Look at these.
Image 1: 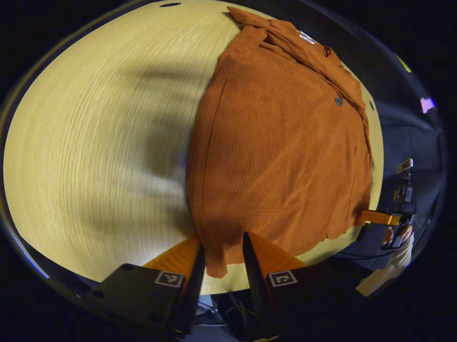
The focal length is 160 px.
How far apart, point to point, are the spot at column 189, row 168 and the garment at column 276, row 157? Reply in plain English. Estimated: 7.9 cm.
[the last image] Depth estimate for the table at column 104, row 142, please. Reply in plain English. That's 10.1 cm.
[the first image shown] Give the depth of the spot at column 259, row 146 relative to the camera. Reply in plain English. Depth: 13.0 cm.
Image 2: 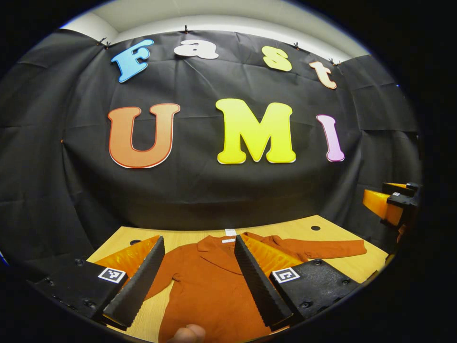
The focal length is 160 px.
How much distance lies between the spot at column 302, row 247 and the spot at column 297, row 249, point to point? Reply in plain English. 3.5 cm or so.
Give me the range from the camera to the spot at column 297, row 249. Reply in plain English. Around 44.5 cm.
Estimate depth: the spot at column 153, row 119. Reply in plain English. Around 51.6 cm.
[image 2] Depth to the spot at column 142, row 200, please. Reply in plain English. About 51.8 cm from the camera.
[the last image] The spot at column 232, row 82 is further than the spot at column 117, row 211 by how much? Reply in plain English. Looks like 7.7 cm.
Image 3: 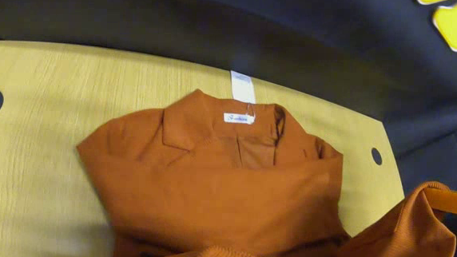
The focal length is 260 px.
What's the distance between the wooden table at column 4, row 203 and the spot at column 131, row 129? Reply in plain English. It comes to 19.7 cm.
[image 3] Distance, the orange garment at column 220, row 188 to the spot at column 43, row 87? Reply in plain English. I'd say 30.1 cm.
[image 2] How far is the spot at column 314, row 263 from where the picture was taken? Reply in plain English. Somewhere near 7.1 cm.
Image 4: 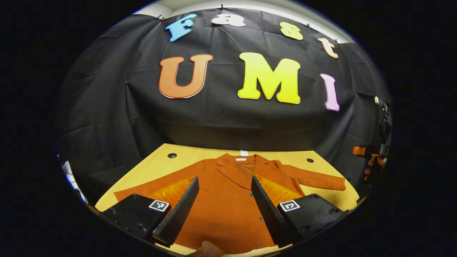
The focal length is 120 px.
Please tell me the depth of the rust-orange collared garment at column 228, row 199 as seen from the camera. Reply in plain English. It's roughly 31.4 cm from the lens.
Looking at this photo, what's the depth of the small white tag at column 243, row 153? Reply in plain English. Its depth is about 61.3 cm.
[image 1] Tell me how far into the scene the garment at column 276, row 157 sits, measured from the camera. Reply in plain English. That's 13.7 cm.
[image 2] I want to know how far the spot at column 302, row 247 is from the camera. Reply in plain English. 45.8 cm from the camera.
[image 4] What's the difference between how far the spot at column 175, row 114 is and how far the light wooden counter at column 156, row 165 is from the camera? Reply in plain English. 12.0 cm more distance.
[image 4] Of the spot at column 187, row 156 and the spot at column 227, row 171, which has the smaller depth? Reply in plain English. The spot at column 227, row 171, by the look of it.
